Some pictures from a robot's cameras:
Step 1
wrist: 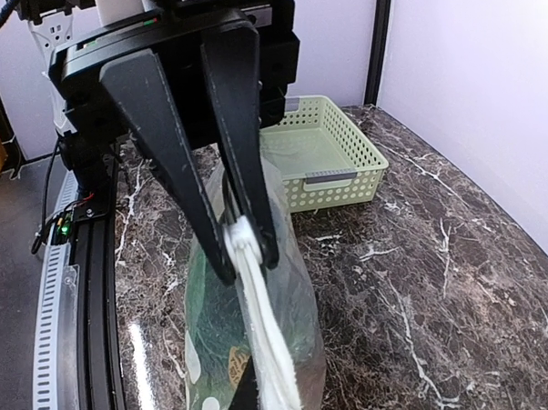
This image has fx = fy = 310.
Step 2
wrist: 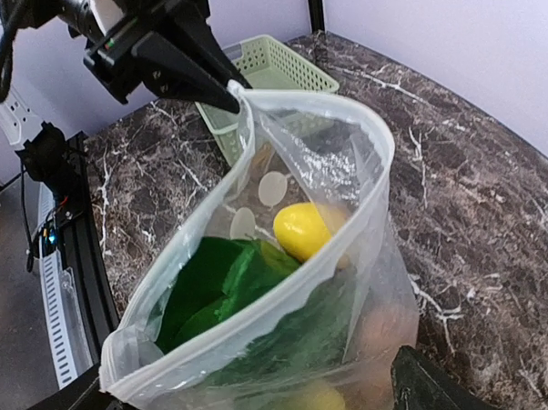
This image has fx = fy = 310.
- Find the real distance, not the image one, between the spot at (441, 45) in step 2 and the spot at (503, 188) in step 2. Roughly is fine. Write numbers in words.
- thirty-three centimetres
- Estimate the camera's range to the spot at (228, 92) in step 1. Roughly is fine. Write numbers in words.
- nine centimetres
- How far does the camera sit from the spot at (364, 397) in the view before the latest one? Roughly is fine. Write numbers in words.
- twenty-nine centimetres
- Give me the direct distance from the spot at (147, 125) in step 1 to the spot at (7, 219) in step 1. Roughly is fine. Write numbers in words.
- sixty-three centimetres
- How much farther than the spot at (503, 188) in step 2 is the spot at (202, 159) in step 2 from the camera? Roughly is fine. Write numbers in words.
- thirteen centimetres
